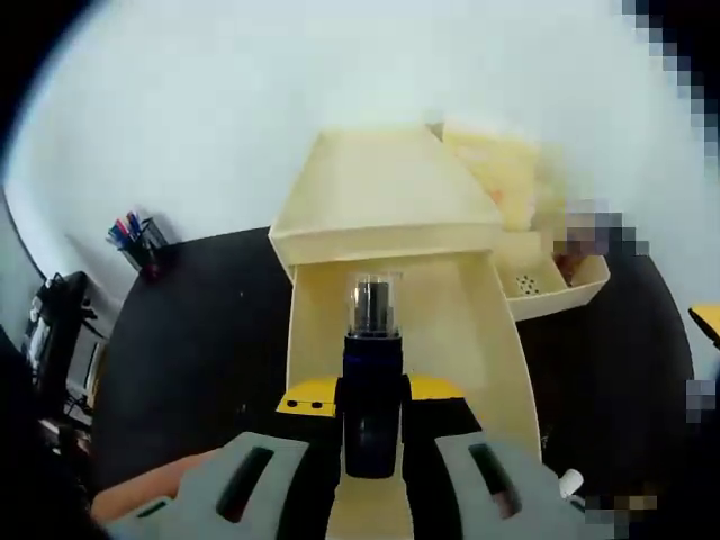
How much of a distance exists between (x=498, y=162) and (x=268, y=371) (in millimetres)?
327

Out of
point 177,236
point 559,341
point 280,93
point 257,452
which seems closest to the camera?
point 257,452

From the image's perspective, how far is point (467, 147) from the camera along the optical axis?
20.4cm

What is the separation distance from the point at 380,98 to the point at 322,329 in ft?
0.862

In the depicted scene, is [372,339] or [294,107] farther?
[294,107]

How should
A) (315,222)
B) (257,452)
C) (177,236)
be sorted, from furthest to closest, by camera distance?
(177,236)
(315,222)
(257,452)

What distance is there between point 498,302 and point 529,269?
17.8 cm

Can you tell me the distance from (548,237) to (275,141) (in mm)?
365

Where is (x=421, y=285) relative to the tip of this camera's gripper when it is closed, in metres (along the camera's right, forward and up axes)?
(0.045, 0.051, 0.039)

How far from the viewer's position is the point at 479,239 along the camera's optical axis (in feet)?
0.427

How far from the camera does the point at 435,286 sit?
175 millimetres

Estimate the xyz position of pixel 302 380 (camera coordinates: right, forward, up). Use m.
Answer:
(-0.034, 0.117, -0.060)

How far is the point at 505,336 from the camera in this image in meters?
0.117

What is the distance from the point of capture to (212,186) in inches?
12.18

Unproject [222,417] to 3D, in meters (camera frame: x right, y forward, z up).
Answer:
(-0.147, 0.179, -0.153)

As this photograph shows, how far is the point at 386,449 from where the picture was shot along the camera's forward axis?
0.090 meters

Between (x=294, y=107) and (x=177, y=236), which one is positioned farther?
(x=177, y=236)

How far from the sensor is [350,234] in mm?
127

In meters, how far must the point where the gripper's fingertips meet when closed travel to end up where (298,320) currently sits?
0.042

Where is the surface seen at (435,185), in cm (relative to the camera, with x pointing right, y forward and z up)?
(4.7, 14.4, 5.6)

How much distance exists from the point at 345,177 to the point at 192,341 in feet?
0.899

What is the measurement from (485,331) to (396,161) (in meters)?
0.143

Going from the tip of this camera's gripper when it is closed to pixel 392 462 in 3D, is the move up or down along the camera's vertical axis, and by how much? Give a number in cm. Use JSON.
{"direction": "down", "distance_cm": 4.5}

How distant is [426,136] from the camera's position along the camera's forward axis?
21.4cm

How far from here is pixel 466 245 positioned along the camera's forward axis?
0.442 feet

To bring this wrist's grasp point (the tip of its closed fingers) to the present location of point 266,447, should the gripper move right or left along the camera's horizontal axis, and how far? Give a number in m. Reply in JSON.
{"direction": "left", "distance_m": 0.027}
